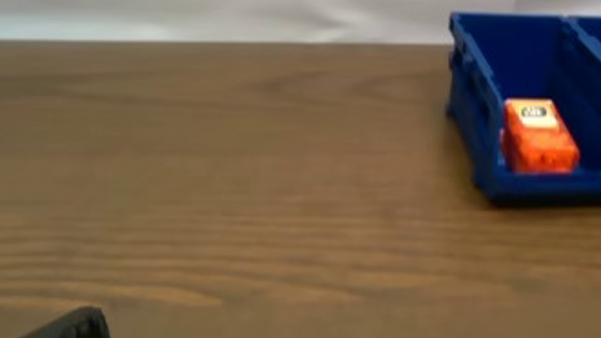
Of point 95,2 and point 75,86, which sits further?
point 95,2

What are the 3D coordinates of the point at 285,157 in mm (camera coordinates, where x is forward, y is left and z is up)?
(447, 9, 9)

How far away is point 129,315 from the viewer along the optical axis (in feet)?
1.086

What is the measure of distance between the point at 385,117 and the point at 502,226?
0.155 meters

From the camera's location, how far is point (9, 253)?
37.2cm

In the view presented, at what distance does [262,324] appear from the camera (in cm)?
32.1

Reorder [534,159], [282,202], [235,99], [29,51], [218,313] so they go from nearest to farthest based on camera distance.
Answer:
[218,313] < [534,159] < [282,202] < [235,99] < [29,51]

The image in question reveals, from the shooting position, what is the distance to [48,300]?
0.341m

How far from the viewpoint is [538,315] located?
31.5 cm

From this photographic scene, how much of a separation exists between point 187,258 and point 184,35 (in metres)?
0.328

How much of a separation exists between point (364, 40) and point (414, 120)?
164 millimetres

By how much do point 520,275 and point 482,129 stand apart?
4.09 inches

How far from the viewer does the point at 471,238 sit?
36.7 cm

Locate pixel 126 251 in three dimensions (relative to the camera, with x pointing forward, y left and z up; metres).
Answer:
(0.371, 0.101, -0.048)

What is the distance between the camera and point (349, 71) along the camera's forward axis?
564 mm

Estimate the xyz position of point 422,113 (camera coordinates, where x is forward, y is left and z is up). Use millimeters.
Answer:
(495, -105, 48)

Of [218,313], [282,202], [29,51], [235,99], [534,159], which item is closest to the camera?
[218,313]

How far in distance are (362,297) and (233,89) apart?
0.868 ft

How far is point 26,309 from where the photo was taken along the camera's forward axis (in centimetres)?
33.7

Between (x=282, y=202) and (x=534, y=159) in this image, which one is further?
(x=282, y=202)

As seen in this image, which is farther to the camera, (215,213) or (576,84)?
(576,84)

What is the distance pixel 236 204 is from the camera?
404mm

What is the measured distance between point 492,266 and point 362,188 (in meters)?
0.109
